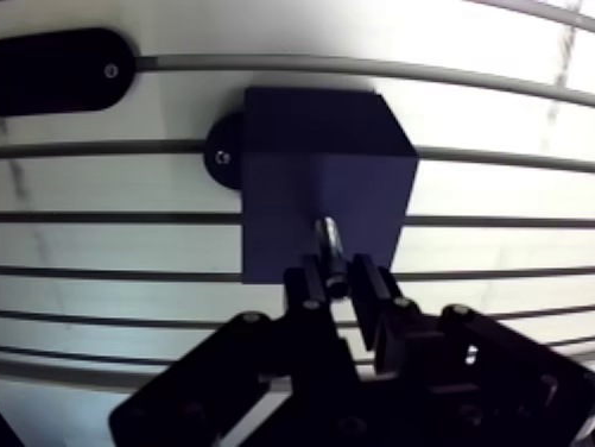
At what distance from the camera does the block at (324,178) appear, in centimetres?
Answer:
I'd estimate 19.0 centimetres.
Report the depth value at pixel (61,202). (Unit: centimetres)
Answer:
About 26.5 centimetres.
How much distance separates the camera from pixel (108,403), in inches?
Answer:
About 14.9 inches.
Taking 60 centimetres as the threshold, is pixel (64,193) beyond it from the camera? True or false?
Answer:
false
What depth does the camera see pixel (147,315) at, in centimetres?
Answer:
I'd estimate 32.9 centimetres.
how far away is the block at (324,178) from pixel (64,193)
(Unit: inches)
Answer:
Around 6.8 inches, point to point.
